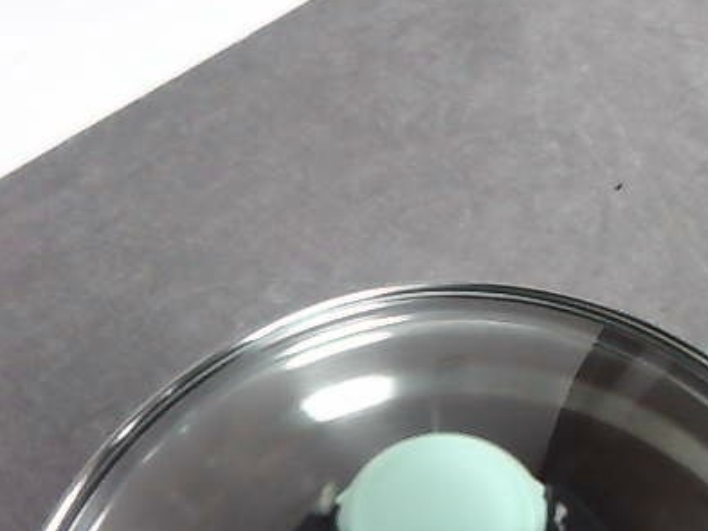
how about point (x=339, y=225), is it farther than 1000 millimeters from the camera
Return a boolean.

false

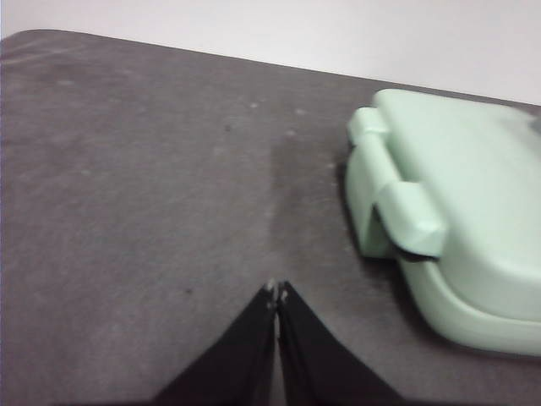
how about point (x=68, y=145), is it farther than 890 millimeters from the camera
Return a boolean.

false

